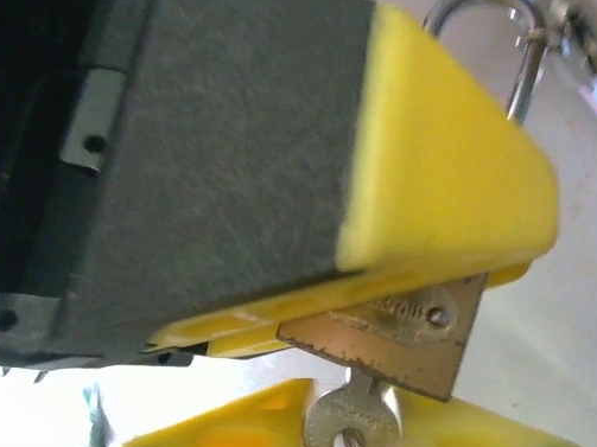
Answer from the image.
Operator: If a second camera were placed far out along the first camera's view direction, facing back at it, which object would it see as closer, the shackle at column 490, row 23 or the key at column 351, row 423?
Robot: The shackle.
Operator: Suppose a camera move to centre the shackle at column 490, row 23 is too large. Which side of centre will the shackle at column 490, row 23 end up on, right or left?
Robot: Left.
Operator: As the camera sees it, on which side, right or left, is the brass padlock at column 395, row 332 free to be touched without a sideways swipe also catching the shackle at column 490, row 23?
Robot: Left.
Operator: With fake shallow focus locked on the nearest part of the scene, which of the brass padlock at column 395, row 332 or the shackle at column 490, row 23 would look softer?
Robot: The shackle.
Operator: If the image is revealed gradually from the bottom up, which of the key at column 351, row 423 or the shackle at column 490, row 23 appears first?
Robot: The key.
